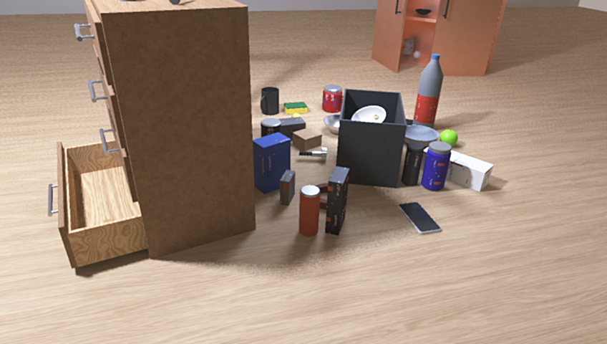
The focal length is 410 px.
| distance camera to the jar located at (332,98) (metres) | 1.84 |
| the box located at (336,200) camera distance (metres) | 1.06 |
| pixel (572,255) z distance from camera (metres) | 1.07 |
| measured depth of the phone located at (419,218) (metres) | 1.18 |
| dist the sponge located at (295,107) to the phone located at (419,218) (metres) | 0.86 |
| estimated depth of the sponge located at (295,107) (metres) | 1.84 |
| pixel (263,170) camera depth (metres) | 1.24 |
